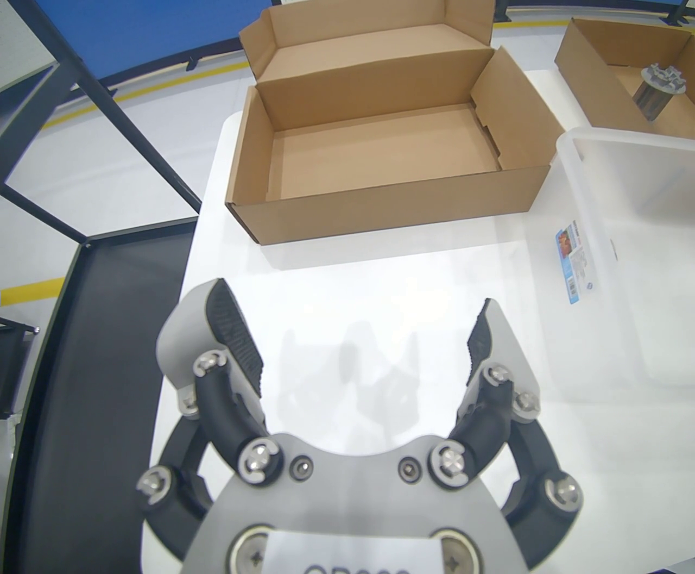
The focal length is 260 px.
Find the distance between the spot at (x=505, y=371) and the spot at (x=275, y=78). Measure in cm. A rough figure will do. Number only.
39

Need depth of the spot at (x=132, y=102) from the camera. Measure in cm. A rough figure will do. Number only.
138

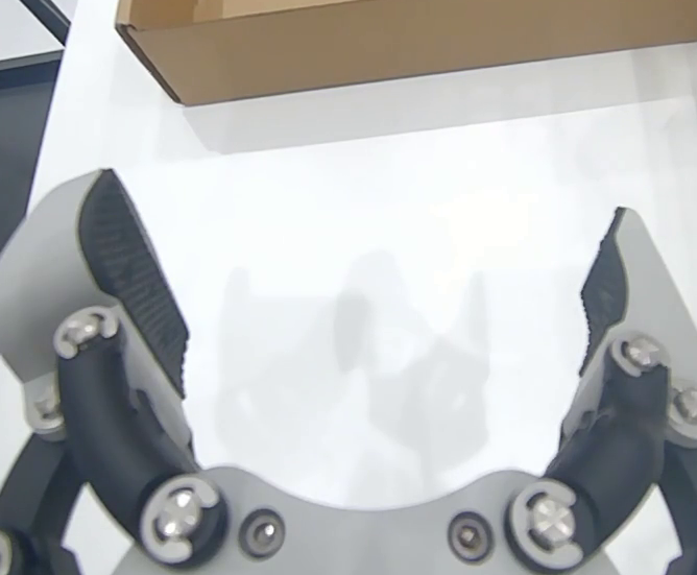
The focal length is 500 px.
Find the distance between the spot at (x=470, y=297) and the spot at (x=234, y=225). Measure in cm. A rough figure will do. Number only.
12

Need depth of the spot at (x=465, y=118) from the camera. Measure in cm. A rough figure will do. Number only.
26

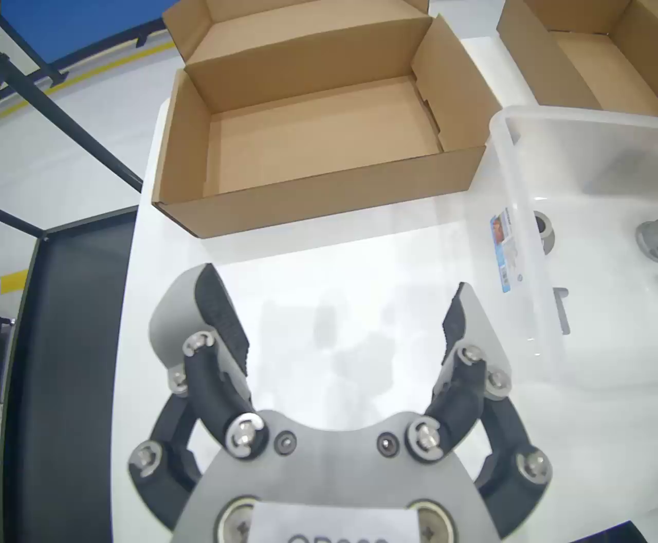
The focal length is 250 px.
Find the distance between the spot at (x=585, y=234) and the spot at (x=464, y=232). Measure in cm. A rough figure will do. Number only.
12

Need depth of the spot at (x=339, y=163) from the camera. Measure in cm. A rough figure will do. Number only.
28

